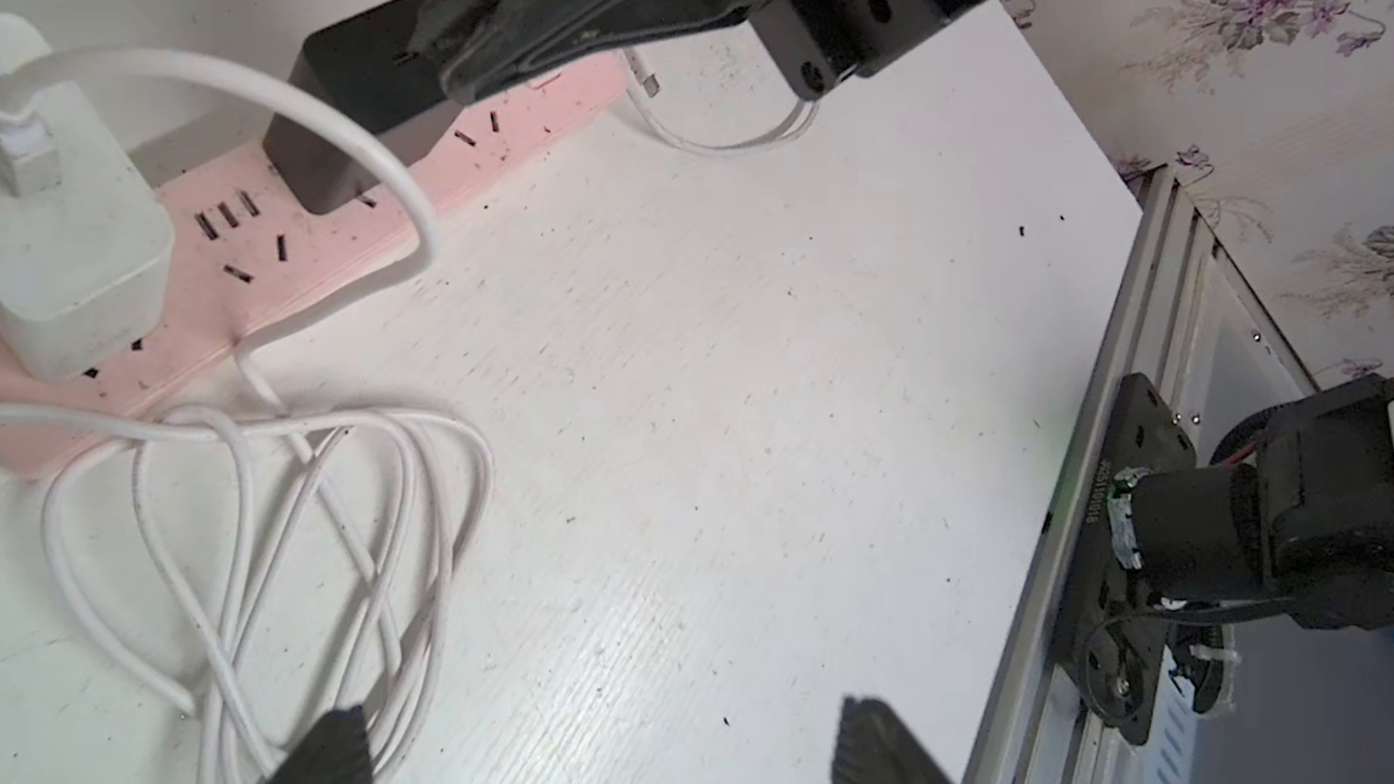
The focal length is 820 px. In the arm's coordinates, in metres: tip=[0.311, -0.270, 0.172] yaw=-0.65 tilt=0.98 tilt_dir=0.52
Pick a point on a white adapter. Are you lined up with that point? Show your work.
White adapter: pixel (63, 250)
Going straight down, the gripper lands at: (315, 691)
Error right in the picture ≈ -0.073 m
Error up in the picture ≈ 0.074 m
Picture right, in the arm's axes = (cos(yaw), sin(yaw)) = (cos(-0.65), sin(-0.65)) = (0.796, -0.605)
Picture up, in the arm's axes = (-sin(yaw), cos(yaw)) = (0.605, 0.796)
Move = error right × picture right + error up × picture up = -0.073 × (0.796, -0.605) + 0.074 × (0.605, 0.796) = (-0.013, 0.103) m
Goal = tip + move = (0.311, -0.270) + (-0.013, 0.103) = (0.298, -0.167) m
Length of the move = √((-0.013)² + 0.103²) = 0.104 m
Lined up (within 0.02 m)? 0.104 ≥ 0.02, so no
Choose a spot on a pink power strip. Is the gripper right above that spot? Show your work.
Pink power strip: pixel (266, 259)
Going straight down, the gripper lands at: (315, 691)
Error right in the picture ≈ -0.033 m
Error up in the picture ≈ 0.103 m
Picture right, in the arm's axes = (cos(yaw), sin(yaw)) = (cos(-0.65), sin(-0.65)) = (0.796, -0.605)
Picture up, in the arm's axes = (-sin(yaw), cos(yaw)) = (0.605, 0.796)
Move = error right × picture right + error up × picture up = -0.033 × (0.796, -0.605) + 0.103 × (0.605, 0.796) = (0.036, 0.102) m
Goal = tip + move = (0.311, -0.270) + (0.036, 0.102) = (0.347, -0.168) m
Length of the move = √(0.036² + 0.102²) = 0.108 m
Lined up (within 0.02 m)? 0.108 ≥ 0.02, so no
